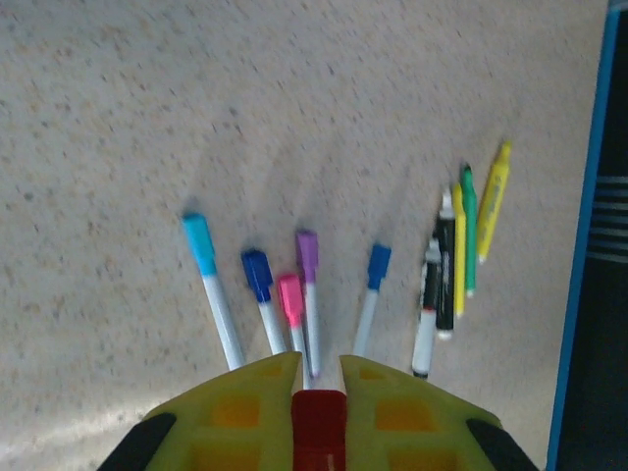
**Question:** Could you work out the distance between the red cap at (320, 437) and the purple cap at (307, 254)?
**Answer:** Roughly 7.0 in in a straight line.

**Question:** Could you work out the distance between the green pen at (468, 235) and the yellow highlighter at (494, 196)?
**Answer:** Roughly 2.1 in in a straight line.

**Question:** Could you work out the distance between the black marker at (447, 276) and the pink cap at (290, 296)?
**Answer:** Roughly 6.3 in in a straight line.

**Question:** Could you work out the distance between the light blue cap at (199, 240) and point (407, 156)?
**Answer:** Roughly 7.2 in in a straight line.

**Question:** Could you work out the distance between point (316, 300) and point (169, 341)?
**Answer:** Roughly 4.0 in in a straight line.

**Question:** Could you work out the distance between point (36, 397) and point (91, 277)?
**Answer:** Roughly 2.5 in in a straight line.

